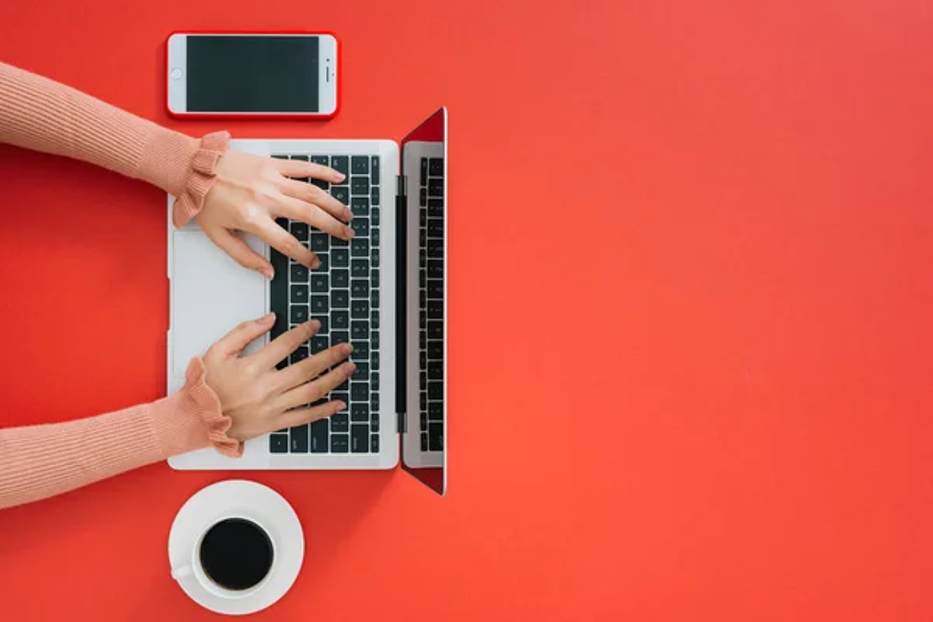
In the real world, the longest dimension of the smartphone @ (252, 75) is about 16.0 centimetres.
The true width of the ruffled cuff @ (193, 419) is 7.6 centimetres.
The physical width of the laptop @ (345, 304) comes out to 30.5 centimetres.
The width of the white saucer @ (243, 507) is 12.6 centimetres.
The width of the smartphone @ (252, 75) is 7.9 centimetres.
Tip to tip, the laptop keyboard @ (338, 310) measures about 27.3 centimetres.
